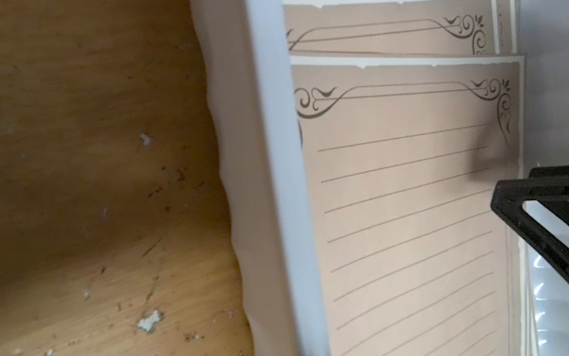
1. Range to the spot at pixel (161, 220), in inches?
The depth is 5.4 in.
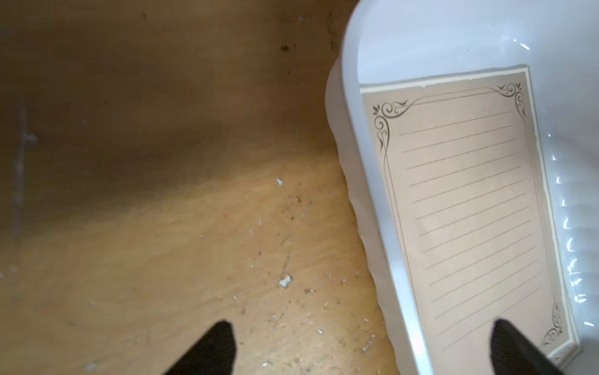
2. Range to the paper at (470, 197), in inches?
The depth is 8.9 in.
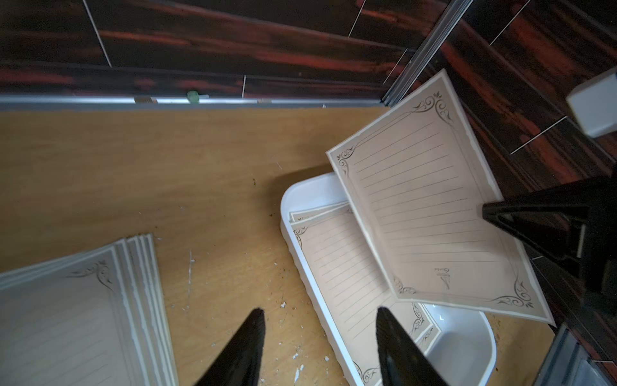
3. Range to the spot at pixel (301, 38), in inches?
The depth is 17.2 in.
